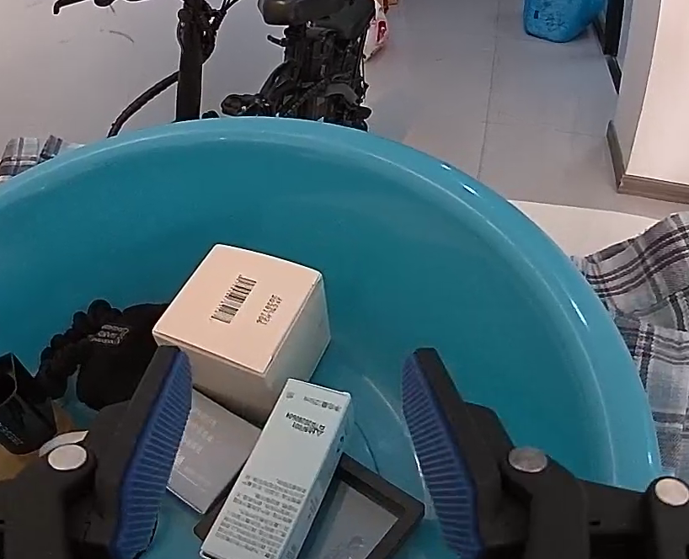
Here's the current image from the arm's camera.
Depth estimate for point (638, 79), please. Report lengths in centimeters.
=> 122.2cm
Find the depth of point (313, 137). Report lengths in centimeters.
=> 23.8cm
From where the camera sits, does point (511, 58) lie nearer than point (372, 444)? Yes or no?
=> No
